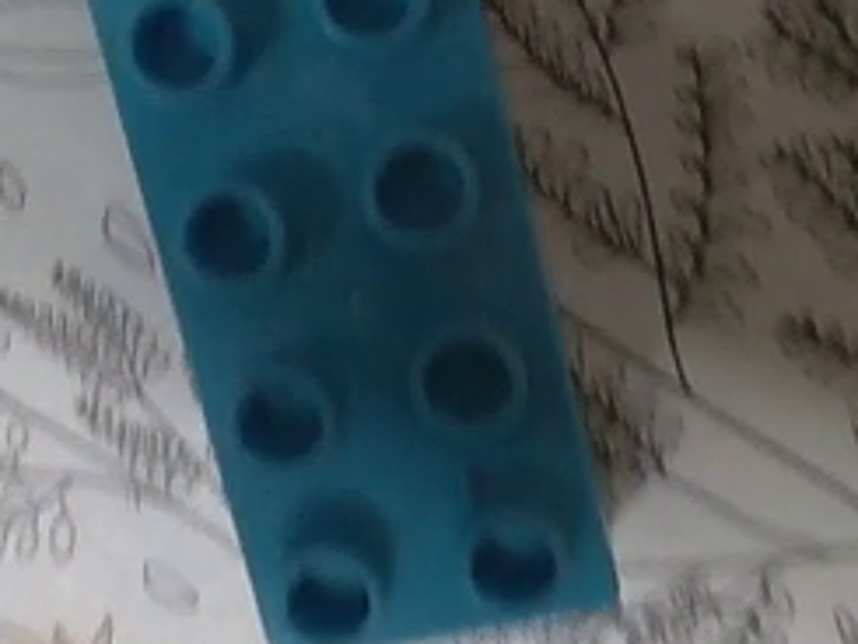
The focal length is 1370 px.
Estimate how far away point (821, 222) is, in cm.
12.7
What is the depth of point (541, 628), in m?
0.139
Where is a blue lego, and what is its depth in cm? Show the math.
Position in the image: (299, 61)
Edges: (183, 326), (533, 239)
Span in pixels = √((533 - 183)² + (326 - 239)²) = 361 px
Actual span ≈ 3.0 cm
Depth = focal length · actual span / span in pixels = 1370 · 3.0 / 361 = 11.4 cm
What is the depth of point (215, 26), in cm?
11.2
